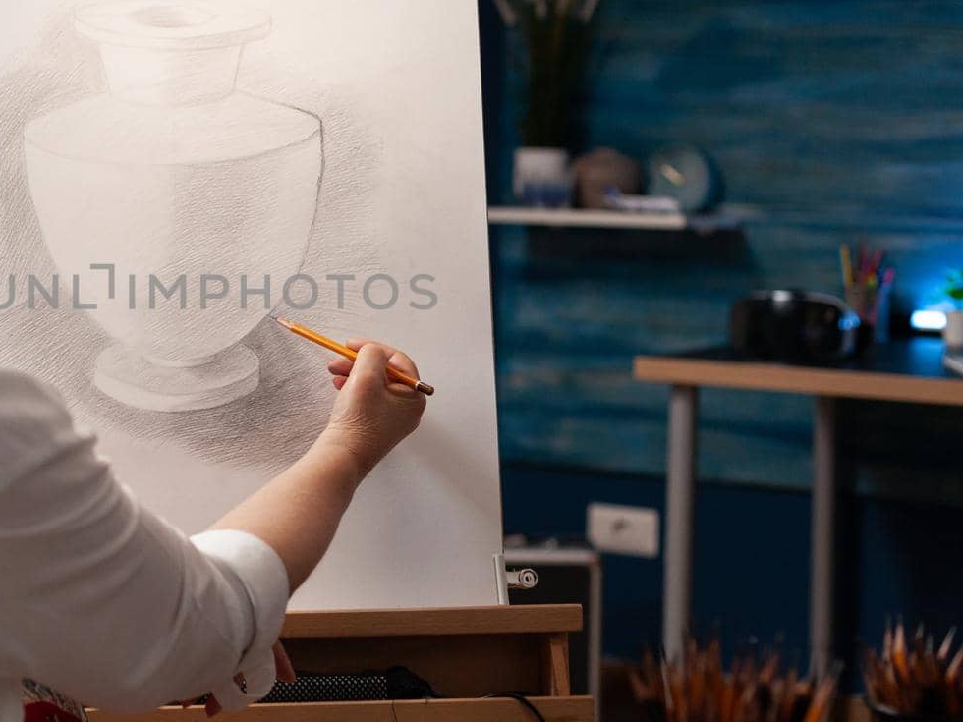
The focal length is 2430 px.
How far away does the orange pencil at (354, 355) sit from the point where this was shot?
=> around 2.13 meters
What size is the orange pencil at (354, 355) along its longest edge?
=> around 0.15 meters
